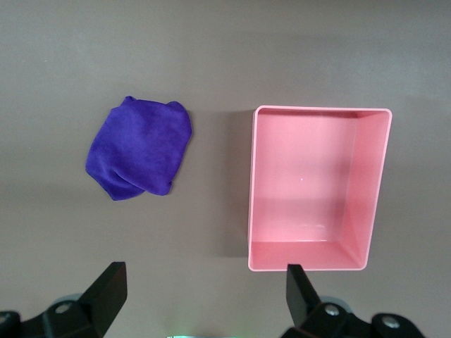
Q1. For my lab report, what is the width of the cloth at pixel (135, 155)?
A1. My estimate is 17.7 centimetres.

